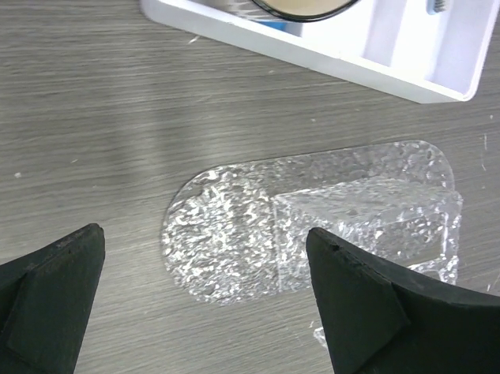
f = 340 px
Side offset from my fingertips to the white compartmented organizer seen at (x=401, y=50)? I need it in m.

Right: 0.169 meters.

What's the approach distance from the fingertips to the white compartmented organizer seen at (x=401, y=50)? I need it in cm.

Roughly 19.9 centimeters.

